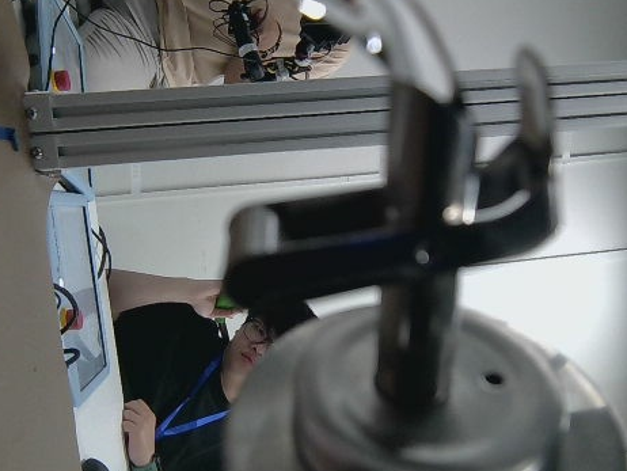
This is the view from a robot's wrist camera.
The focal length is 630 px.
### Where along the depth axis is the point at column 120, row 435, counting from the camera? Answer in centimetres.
122.8 centimetres

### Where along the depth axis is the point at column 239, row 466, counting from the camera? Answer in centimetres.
18.1 centimetres

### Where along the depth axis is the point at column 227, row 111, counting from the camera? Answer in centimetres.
54.8 centimetres

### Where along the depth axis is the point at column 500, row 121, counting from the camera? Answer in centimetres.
57.7 centimetres

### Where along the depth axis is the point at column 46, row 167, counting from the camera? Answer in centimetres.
53.6 centimetres

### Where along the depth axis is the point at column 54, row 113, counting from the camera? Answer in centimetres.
53.3 centimetres

